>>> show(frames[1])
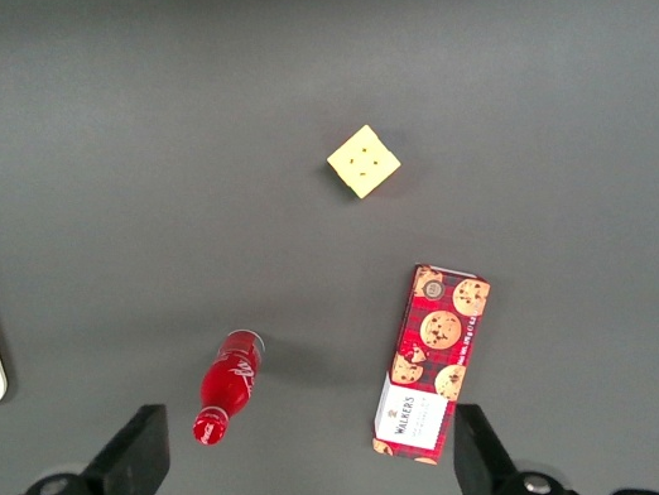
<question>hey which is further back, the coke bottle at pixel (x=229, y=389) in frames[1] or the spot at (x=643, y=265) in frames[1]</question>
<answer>the spot at (x=643, y=265) in frames[1]</answer>
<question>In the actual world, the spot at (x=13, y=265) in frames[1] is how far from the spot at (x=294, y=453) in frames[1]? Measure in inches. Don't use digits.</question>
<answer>seventeen inches</answer>
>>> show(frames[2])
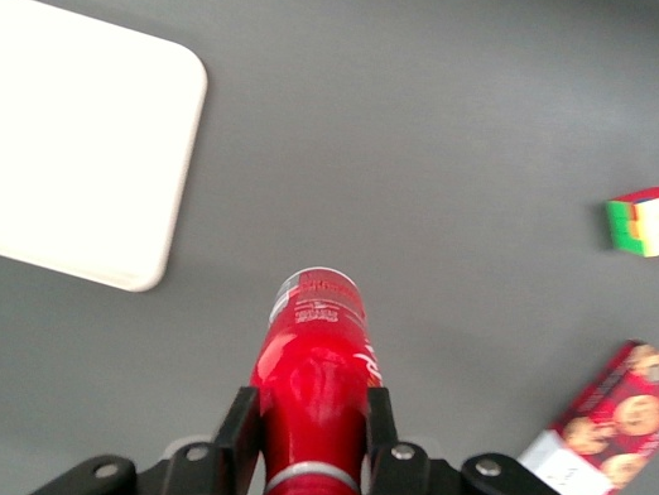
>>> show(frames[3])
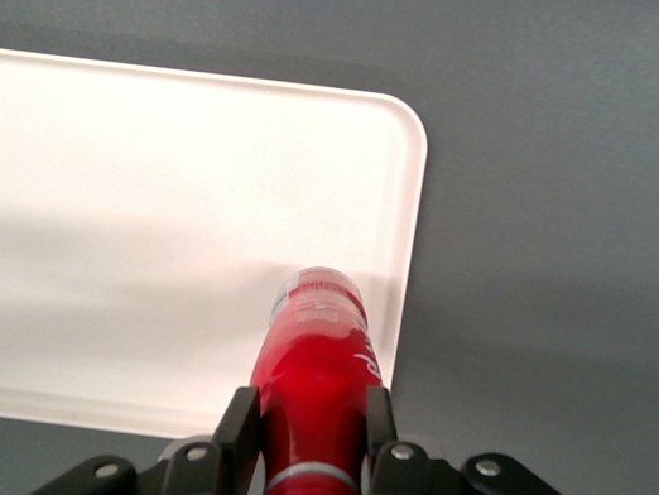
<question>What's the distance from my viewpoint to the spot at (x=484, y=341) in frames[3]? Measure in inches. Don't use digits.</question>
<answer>fourteen inches</answer>
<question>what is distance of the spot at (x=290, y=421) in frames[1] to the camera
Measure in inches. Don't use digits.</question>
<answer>twenty-five inches</answer>
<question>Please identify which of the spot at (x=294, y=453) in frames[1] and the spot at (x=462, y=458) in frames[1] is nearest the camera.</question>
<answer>the spot at (x=462, y=458) in frames[1]</answer>
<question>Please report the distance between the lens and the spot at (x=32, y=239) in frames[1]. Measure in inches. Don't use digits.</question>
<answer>twenty-three inches</answer>
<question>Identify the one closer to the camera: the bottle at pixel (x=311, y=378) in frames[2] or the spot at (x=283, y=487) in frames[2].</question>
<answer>the spot at (x=283, y=487) in frames[2]</answer>
